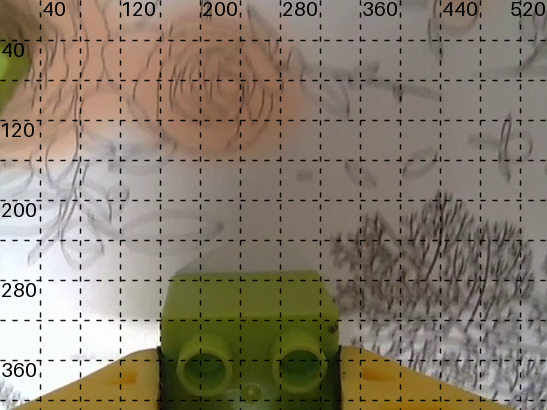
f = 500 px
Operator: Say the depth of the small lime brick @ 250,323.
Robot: approximately 8.7 cm
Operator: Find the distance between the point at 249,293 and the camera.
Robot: approximately 9.6 cm
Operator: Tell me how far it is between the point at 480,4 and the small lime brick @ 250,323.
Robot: approximately 7.4 cm
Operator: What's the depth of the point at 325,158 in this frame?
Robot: approximately 10.1 cm
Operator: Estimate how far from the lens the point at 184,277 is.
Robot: approximately 10.3 cm
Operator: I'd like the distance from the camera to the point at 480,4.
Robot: approximately 9.6 cm
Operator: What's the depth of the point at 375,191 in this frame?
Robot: approximately 10.3 cm
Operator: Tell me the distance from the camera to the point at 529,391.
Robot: approximately 11.8 cm
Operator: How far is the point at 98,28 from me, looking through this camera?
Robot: approximately 9.1 cm
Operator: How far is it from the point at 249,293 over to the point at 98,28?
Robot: approximately 5.8 cm
